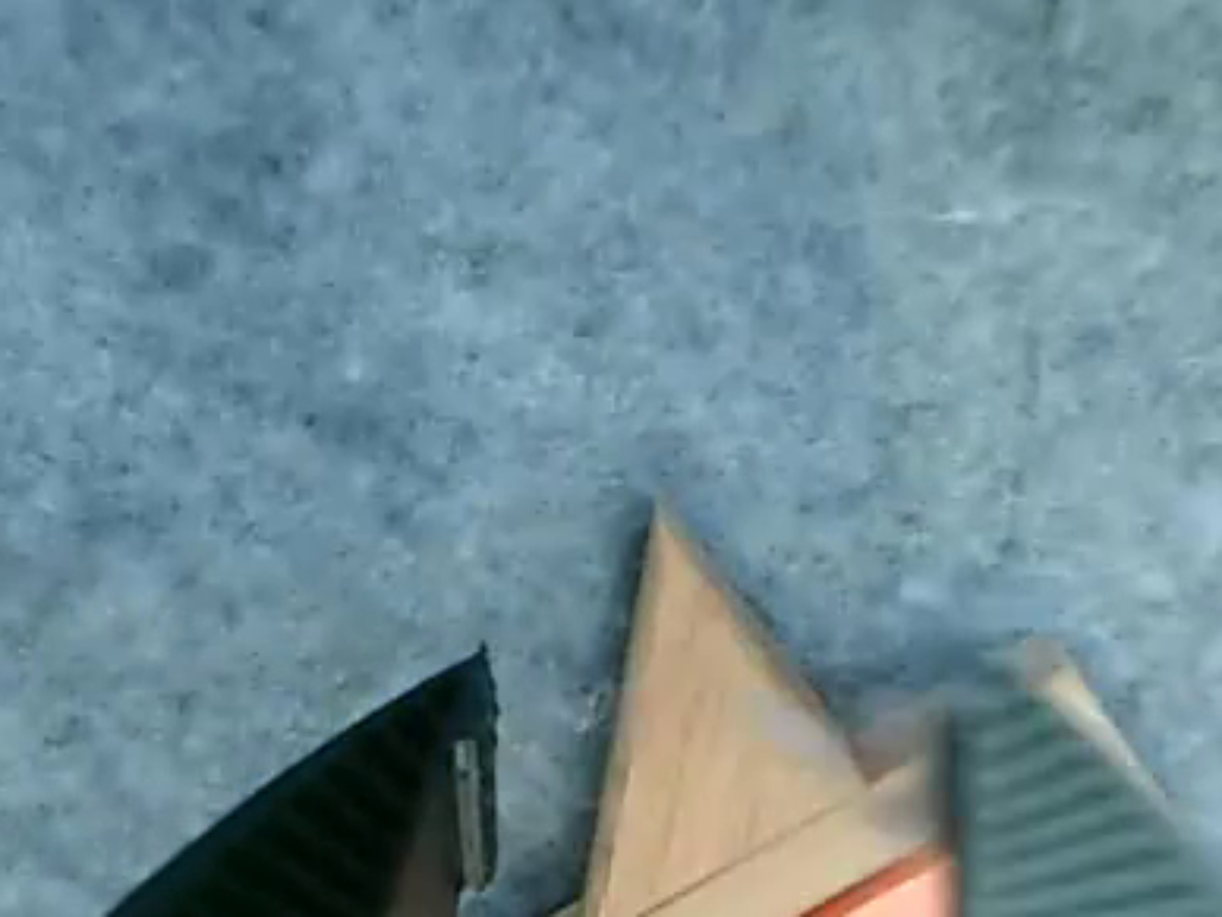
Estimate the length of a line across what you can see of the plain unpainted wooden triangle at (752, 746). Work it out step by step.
True size ≈ 2.4 cm
Edges: (615, 722), (853, 765)
Size in the image = √((853 - 615)² + (765 - 722)²) = 242 px
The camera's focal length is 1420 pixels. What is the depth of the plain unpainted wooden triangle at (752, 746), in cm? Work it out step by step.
Depth = focal length · true size / size in the image = 1420 · 2.4 / 242 = 14.1 cm
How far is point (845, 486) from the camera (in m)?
0.135
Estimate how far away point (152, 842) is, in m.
0.152
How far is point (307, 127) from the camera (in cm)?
12.1
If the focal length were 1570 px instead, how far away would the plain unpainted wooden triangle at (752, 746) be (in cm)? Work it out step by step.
Depth = focal length · true size / size in the image = 1570 · 2.4 / 242 = 15.6 cm
